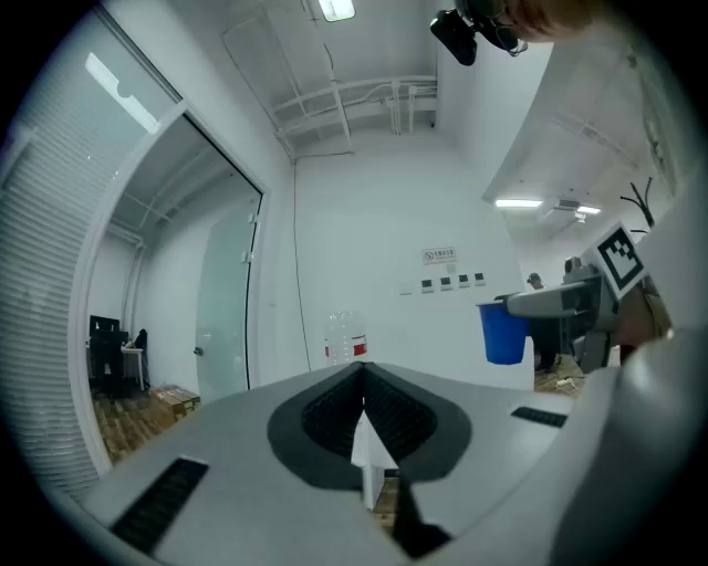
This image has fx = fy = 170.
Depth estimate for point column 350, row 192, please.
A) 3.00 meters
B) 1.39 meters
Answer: B
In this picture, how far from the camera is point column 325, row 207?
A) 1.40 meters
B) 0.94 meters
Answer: A
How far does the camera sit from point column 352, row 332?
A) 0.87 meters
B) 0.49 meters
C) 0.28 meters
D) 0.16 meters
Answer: A
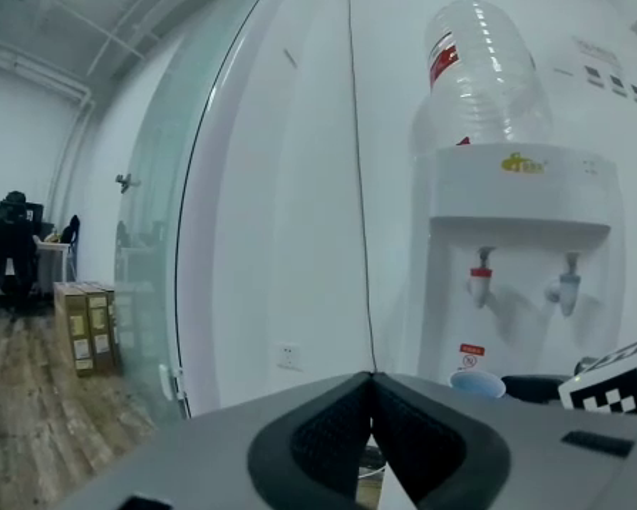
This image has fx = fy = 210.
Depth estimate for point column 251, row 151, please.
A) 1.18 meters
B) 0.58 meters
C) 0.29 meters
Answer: B
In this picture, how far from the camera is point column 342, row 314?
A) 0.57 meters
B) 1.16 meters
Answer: A
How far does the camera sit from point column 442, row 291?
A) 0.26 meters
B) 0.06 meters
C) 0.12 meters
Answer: A
